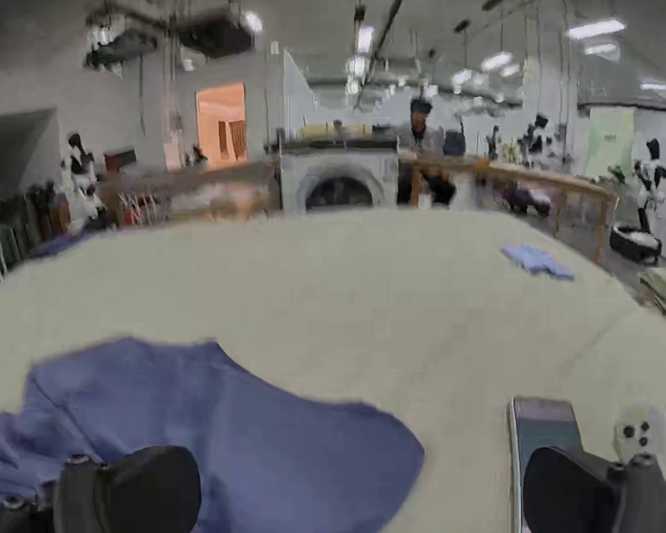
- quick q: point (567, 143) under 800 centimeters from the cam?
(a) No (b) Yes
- (b)
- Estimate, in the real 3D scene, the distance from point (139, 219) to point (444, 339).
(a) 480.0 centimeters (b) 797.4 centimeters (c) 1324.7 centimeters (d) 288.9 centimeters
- (a)
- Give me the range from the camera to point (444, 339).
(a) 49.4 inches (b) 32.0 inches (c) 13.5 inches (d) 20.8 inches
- (c)
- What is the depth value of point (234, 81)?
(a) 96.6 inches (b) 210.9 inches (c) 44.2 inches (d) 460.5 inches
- (b)
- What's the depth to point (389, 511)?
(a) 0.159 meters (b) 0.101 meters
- (a)
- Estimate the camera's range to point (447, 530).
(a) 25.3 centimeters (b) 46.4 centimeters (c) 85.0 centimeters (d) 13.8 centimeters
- (d)
